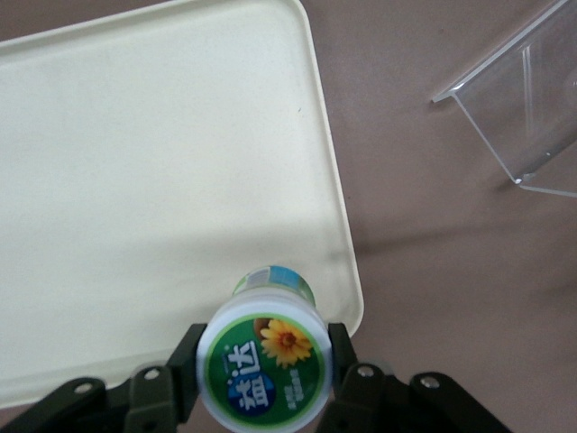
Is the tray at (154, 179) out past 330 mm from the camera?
No

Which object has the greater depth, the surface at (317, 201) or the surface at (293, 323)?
The surface at (317, 201)

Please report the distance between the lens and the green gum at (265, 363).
134 mm

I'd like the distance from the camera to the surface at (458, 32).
242 mm

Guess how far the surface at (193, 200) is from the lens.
263 mm

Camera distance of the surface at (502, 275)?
264 mm

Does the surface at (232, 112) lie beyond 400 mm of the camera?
No

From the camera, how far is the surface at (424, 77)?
247 mm

